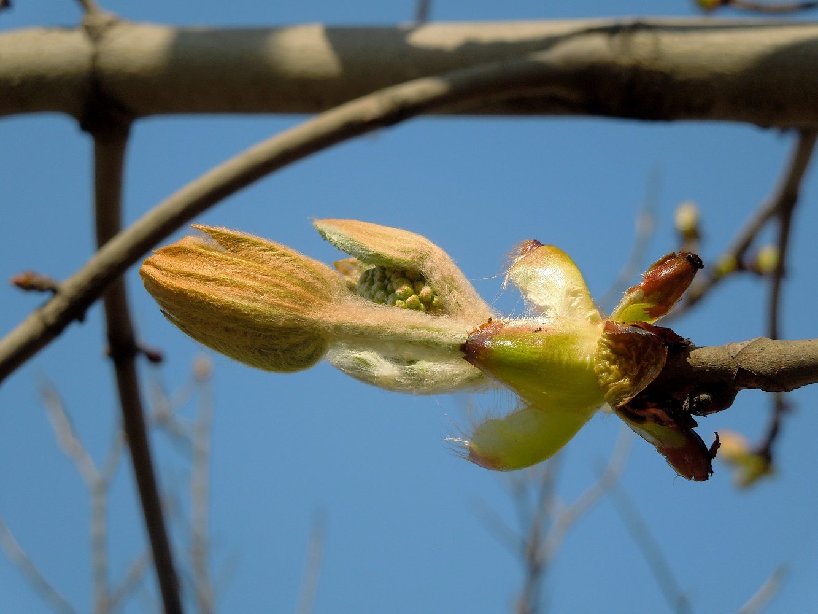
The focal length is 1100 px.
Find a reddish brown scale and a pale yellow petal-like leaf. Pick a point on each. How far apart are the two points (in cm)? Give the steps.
Reddish brown scale: pixel (667, 281), depth ~ 12.9 cm
Pale yellow petal-like leaf: pixel (552, 283), depth ~ 13.7 cm
Difference in the image plane ~ 1.3 cm
Depth difference = 13.7 - 12.9 = 0.8 cm
Total distance = sqrt(difference in the image plane**2 + depth difference**2) = sqrt(1.3**2 + 0.8**2) = 1.5 cm
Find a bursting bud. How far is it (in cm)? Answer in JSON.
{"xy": [439, 330], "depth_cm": 13.2}
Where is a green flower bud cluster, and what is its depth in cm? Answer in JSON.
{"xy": [397, 289], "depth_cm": 13.9}
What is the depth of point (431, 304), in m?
0.139
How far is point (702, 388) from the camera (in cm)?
12.1
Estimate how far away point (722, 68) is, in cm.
17.5
